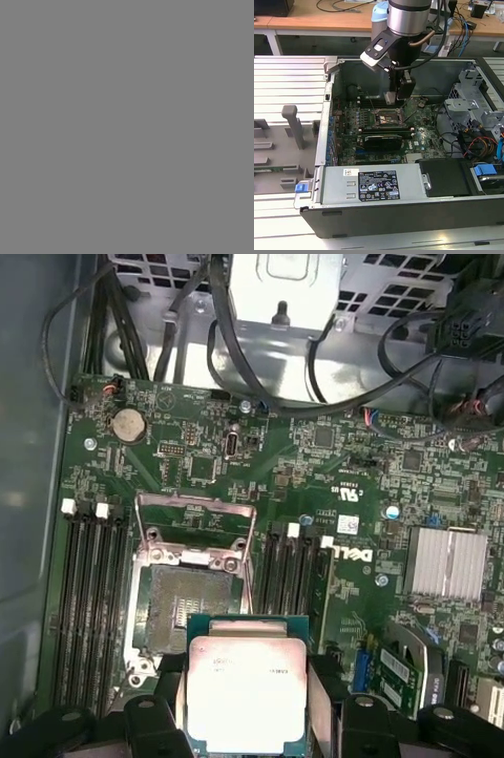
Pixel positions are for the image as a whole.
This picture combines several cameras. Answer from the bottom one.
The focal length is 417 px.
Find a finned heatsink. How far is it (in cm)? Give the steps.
Location: (448, 561)
Opposite edges: (408, 561), (484, 566)
Apparent size = sqrt((484 - 408)^2 + (566 - 561)^2) = 76 px
Physical size: about 4.7 cm
Distance = focal length * physical size / apparent size = 417 * 4.7 / 76 = 25.8 cm
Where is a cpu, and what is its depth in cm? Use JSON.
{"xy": [246, 689], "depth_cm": 14.5}
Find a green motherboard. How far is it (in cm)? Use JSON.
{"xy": [382, 486], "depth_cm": 26.7}
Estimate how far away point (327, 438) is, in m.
0.27
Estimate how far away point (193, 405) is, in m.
0.27
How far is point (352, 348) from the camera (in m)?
0.28
